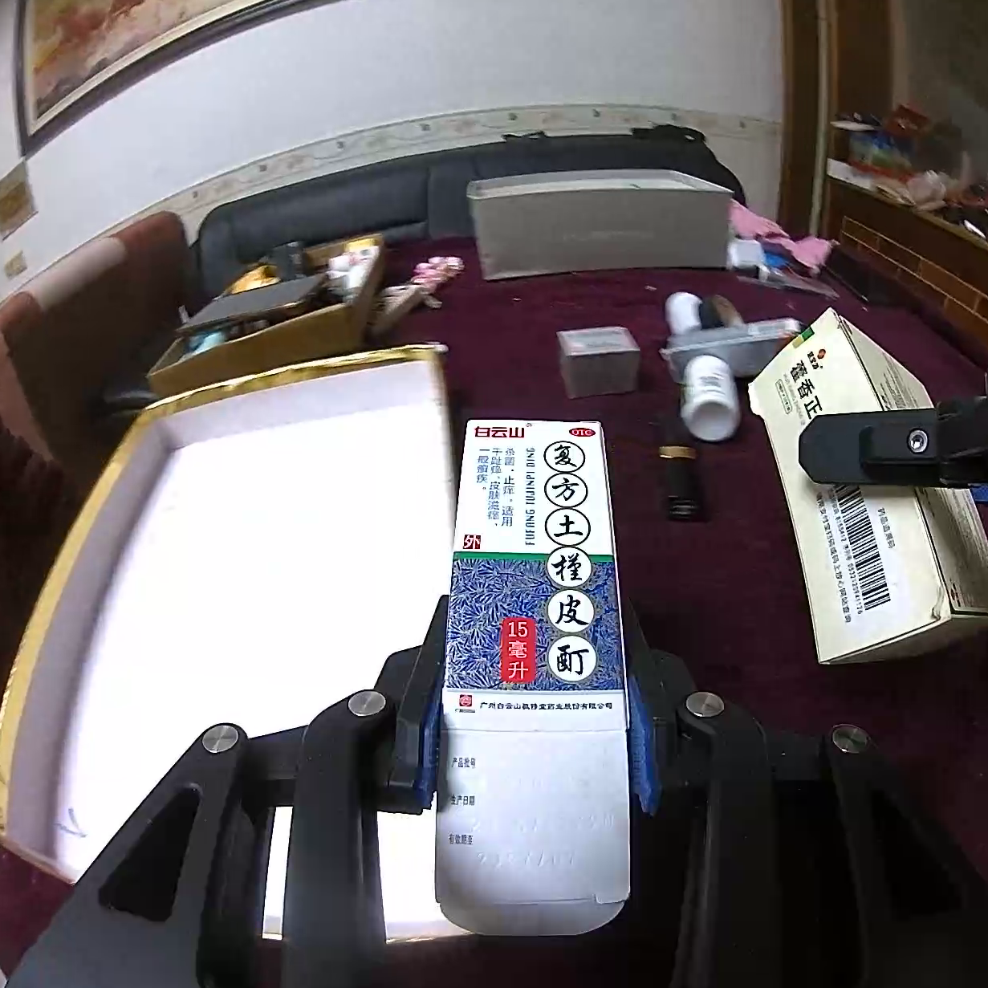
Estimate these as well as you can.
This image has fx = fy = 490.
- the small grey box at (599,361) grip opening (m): 0.053
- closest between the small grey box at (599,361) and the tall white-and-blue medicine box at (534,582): tall white-and-blue medicine box
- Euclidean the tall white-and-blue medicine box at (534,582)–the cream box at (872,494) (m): 0.093
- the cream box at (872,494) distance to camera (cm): 11.0
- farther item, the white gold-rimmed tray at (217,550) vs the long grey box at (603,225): long grey box
